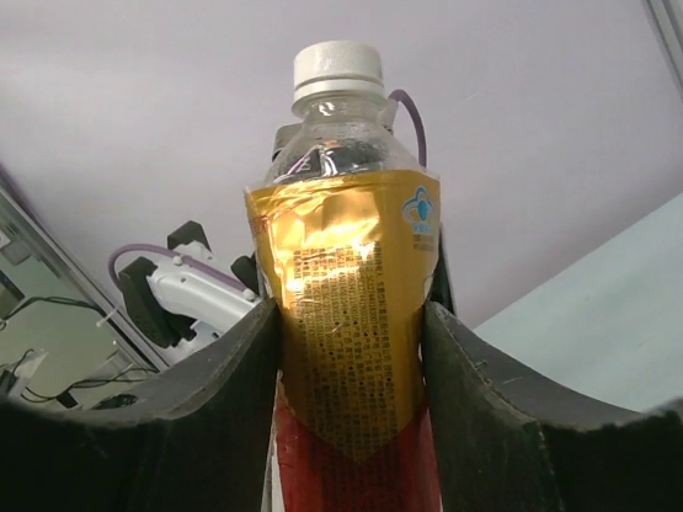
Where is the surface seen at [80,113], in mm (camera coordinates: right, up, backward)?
(-399, 218, -741)

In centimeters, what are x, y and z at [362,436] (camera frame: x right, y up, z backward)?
(0.6, -5.0, -13.2)

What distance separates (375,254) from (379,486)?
0.064 metres

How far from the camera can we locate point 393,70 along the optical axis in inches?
29.87

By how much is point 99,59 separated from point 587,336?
2.660ft

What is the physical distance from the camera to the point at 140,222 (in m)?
0.795

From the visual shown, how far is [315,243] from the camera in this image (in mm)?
133

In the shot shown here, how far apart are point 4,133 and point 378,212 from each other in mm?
824

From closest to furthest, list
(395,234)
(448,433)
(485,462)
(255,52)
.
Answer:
(485,462) < (448,433) < (395,234) < (255,52)

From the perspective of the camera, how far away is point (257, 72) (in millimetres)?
741

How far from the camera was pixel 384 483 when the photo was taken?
0.132 m

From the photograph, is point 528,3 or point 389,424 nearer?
point 389,424

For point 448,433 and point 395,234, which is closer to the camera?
point 448,433

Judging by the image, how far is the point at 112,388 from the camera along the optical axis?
84.2 cm

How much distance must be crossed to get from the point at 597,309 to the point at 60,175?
0.842m

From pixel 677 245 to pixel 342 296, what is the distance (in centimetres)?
74.4

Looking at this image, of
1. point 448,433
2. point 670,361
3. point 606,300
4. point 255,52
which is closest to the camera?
point 448,433

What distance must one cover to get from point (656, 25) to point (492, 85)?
0.282m

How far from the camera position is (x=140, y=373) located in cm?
84.3

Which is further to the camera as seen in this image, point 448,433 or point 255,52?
point 255,52

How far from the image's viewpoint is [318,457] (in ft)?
0.441

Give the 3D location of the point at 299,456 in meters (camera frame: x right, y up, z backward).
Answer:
(-0.012, -0.057, -0.137)

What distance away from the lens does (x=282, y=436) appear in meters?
0.141
